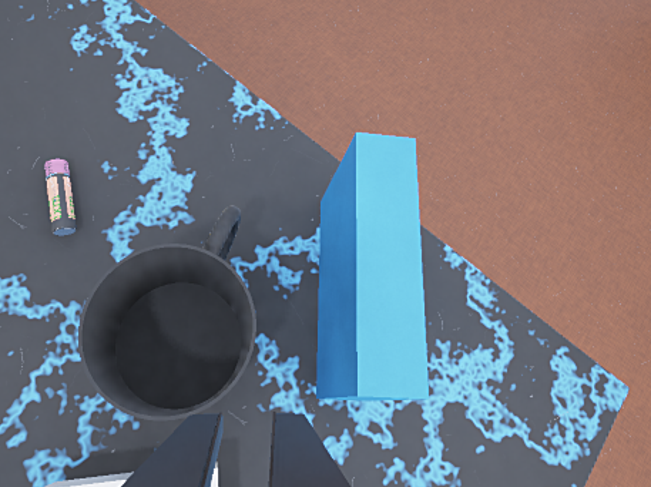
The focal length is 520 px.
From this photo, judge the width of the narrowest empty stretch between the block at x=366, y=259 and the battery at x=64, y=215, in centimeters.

16.3 centimetres.

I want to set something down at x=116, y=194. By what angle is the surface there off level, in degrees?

0 degrees.

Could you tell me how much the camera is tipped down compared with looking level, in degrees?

70 degrees.

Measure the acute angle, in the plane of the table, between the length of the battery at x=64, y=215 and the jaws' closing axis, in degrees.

75 degrees.

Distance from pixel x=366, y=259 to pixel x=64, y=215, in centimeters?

20.2 centimetres.

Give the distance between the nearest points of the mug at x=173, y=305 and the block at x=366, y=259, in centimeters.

4.6 centimetres.

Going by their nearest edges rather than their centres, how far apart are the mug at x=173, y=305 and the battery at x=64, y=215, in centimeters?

6.0 centimetres.

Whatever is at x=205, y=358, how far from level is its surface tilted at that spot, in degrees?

0 degrees.

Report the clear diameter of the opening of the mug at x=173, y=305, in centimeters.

8.3 centimetres.

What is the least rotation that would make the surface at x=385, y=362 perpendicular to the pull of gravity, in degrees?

0 degrees.

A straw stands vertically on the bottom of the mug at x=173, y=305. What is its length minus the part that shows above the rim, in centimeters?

7.4 centimetres.

